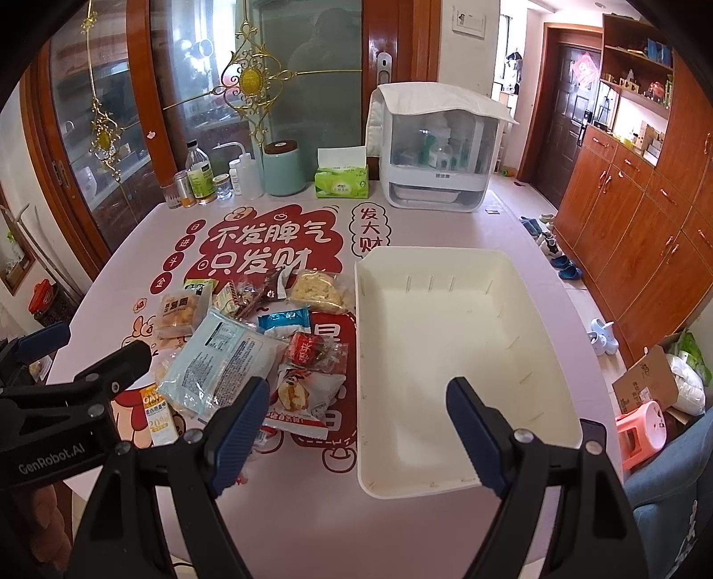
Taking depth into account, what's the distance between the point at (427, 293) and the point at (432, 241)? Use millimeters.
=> Roughly 155 millimetres
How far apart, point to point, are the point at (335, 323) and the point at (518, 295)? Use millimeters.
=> Roughly 276 millimetres
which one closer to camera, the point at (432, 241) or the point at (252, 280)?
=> The point at (252, 280)
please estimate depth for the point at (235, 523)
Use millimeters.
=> Roughly 217 millimetres
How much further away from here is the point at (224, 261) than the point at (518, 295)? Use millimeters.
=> Roughly 152 millimetres
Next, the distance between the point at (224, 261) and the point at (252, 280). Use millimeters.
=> Roughly 101 millimetres
